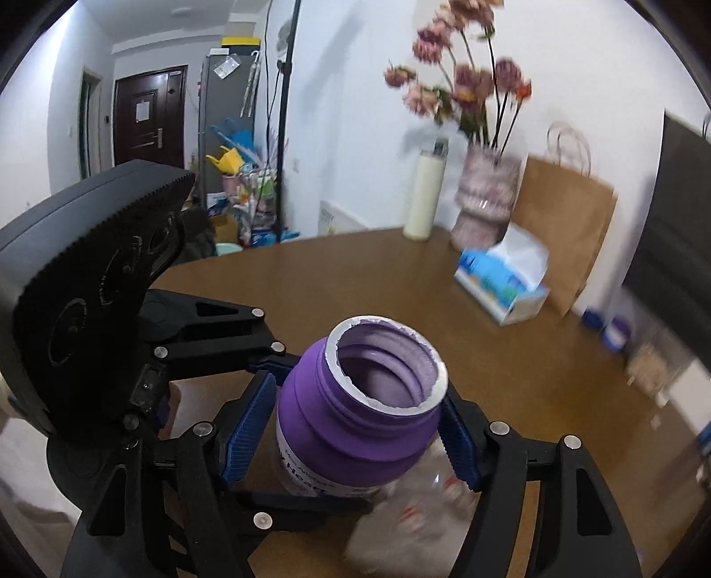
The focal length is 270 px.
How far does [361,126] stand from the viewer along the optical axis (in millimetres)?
896

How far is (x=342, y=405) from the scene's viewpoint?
2.92 inches

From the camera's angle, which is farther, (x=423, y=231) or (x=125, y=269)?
(x=423, y=231)

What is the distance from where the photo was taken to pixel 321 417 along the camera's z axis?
79 mm

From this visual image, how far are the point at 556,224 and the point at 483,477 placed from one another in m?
0.524

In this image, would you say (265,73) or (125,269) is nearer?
(125,269)

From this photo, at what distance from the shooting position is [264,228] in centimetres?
171.7

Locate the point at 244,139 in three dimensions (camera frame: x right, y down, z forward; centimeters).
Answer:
(-91.2, -138.2, 191.3)

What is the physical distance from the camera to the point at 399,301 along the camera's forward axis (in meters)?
0.380

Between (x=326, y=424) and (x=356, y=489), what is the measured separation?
1.27 inches

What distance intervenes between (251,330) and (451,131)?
73.3 cm

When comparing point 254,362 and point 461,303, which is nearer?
point 254,362

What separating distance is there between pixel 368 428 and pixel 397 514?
5.73 inches

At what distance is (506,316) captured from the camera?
13.78 inches

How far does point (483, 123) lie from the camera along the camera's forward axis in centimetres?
40.3

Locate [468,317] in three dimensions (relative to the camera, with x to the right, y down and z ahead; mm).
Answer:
(168, 22, 367)

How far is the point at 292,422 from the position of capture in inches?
3.48
